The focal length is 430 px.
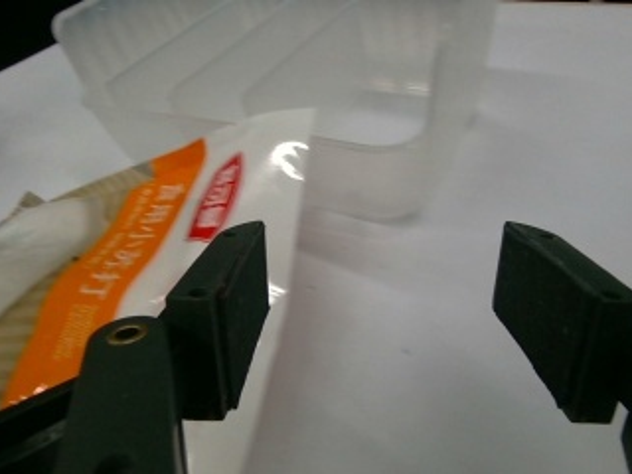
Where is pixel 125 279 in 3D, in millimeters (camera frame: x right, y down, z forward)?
(-75, 17, 176)

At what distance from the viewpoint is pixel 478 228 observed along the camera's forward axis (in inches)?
8.02

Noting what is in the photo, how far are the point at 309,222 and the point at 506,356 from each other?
117 millimetres

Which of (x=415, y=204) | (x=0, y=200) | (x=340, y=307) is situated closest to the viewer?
(x=340, y=307)

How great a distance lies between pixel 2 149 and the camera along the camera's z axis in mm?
359

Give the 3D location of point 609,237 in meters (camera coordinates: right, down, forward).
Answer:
(0.133, 0.000, 0.185)

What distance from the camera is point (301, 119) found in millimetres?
194

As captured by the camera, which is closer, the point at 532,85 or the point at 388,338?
the point at 388,338

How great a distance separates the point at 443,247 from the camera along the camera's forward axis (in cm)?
20.0

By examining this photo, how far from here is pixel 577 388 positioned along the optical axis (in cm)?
7.0

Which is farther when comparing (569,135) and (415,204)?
(569,135)

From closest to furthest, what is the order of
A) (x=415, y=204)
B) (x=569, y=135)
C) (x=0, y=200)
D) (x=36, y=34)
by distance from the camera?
(x=415, y=204)
(x=569, y=135)
(x=0, y=200)
(x=36, y=34)

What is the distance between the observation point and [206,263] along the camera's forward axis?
0.082 metres

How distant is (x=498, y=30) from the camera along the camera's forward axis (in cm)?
34.0

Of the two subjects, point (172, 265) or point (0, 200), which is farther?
point (0, 200)

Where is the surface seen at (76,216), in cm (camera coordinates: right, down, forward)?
(-10.9, -1.0, 20.3)

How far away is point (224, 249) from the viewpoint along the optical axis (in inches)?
3.47

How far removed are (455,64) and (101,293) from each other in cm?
17.3

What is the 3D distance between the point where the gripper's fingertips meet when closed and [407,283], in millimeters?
84

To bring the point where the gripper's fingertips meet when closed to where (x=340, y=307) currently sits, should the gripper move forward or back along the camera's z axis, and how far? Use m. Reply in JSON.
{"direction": "forward", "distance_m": 0.078}

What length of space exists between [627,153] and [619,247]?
0.072 meters

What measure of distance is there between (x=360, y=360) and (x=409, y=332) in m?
0.023

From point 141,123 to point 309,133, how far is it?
0.379 ft

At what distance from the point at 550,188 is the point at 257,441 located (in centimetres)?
18.1

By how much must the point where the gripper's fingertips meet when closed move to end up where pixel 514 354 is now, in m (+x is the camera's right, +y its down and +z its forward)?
(0.059, 0.038, 0.047)

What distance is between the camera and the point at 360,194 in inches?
8.10

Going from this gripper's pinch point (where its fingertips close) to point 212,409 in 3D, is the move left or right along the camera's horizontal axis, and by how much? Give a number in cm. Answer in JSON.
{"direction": "left", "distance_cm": 3.4}
